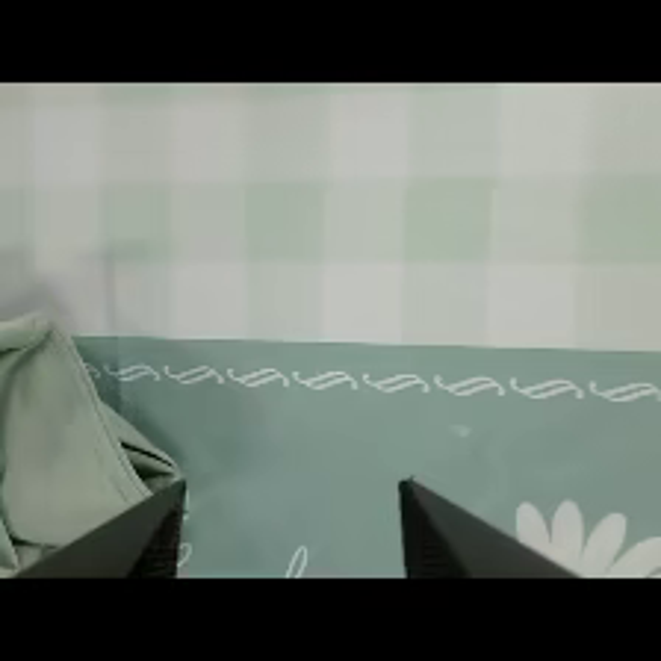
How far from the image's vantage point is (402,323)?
13.44 inches

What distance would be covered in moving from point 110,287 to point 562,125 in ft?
0.793

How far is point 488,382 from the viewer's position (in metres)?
0.336

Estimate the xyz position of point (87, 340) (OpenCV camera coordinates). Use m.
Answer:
(-0.112, -0.015, 0.379)

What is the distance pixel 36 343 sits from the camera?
369 mm

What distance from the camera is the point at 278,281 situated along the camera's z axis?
352mm

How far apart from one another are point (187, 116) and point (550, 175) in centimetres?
18.2

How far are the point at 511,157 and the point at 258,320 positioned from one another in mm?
147

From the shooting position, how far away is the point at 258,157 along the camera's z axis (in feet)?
1.132

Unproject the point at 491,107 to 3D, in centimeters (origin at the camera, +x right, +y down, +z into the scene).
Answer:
(9.6, -12.2, 32.0)

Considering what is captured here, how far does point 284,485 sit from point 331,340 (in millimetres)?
83

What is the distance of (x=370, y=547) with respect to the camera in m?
0.359

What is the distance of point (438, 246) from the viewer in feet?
1.092

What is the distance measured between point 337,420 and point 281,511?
0.197 feet

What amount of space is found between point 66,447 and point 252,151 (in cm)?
18.6

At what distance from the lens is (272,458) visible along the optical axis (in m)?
0.365

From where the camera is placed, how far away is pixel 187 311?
365 mm

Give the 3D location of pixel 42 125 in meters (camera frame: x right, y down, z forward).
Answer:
(-0.132, -0.131, 0.366)
